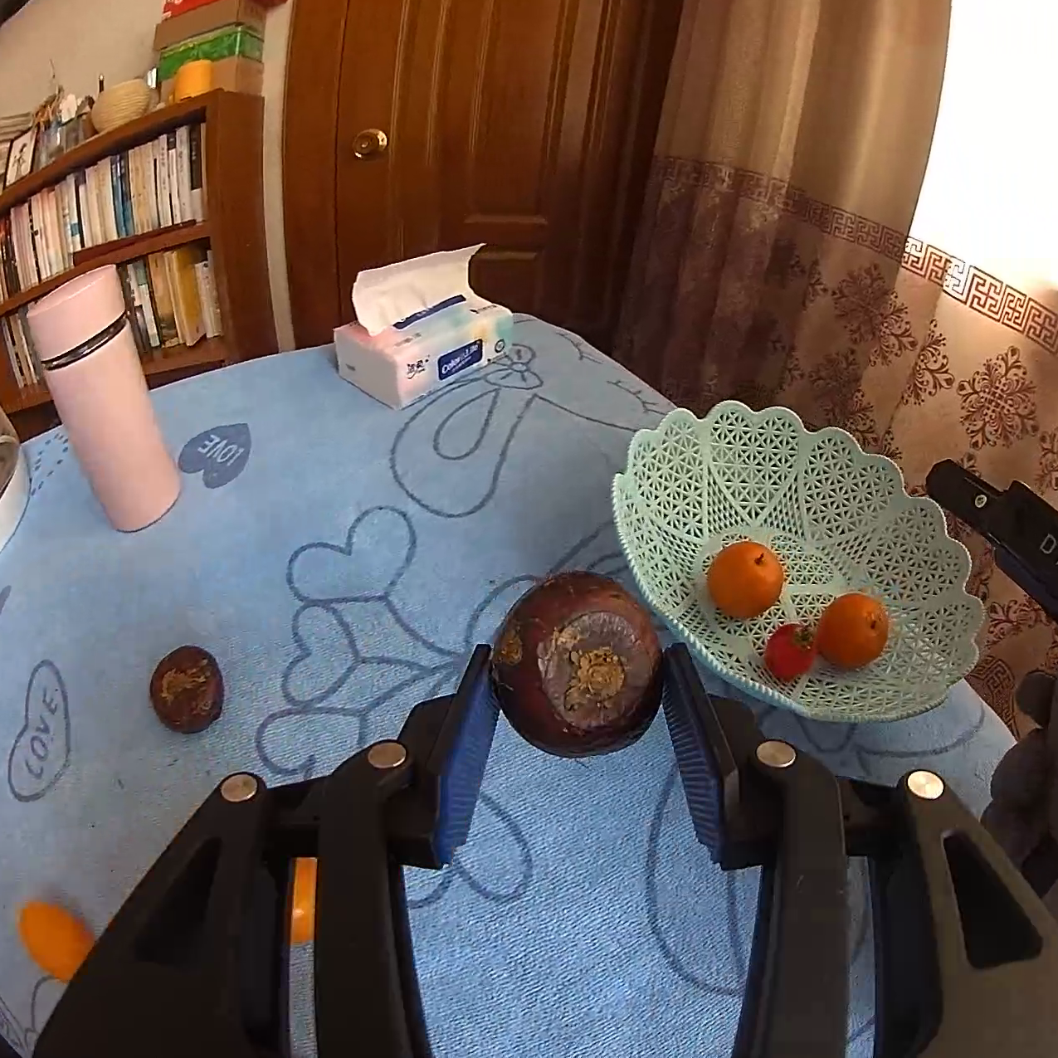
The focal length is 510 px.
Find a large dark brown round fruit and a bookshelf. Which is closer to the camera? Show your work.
Large dark brown round fruit: at (574, 670), depth ~ 10.3 cm
Bookshelf: at (237, 246), depth ~ 71.9 cm
Depths: 10.3 < 71.9
Closer to the camera: large dark brown round fruit
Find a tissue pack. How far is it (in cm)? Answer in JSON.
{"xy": [445, 333], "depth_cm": 35.8}
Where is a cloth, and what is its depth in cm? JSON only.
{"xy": [338, 543], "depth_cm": 25.6}
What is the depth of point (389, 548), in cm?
25.9
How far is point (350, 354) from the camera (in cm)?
36.0
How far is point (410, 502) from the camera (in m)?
0.286
